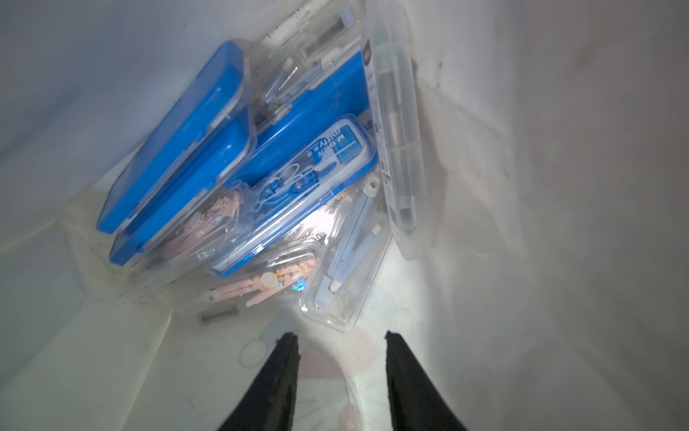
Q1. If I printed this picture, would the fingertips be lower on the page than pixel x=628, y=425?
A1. No

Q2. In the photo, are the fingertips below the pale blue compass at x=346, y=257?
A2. Yes

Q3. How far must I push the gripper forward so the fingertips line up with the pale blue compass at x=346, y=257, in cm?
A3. 9.5 cm

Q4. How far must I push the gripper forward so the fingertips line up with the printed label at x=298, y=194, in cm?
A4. 10.1 cm

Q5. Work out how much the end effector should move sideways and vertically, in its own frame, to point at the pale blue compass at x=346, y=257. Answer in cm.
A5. 0.3 cm right, then 2.9 cm down

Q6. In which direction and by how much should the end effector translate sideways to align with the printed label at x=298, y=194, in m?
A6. 0.033 m left

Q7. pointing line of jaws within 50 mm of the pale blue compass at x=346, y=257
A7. Yes

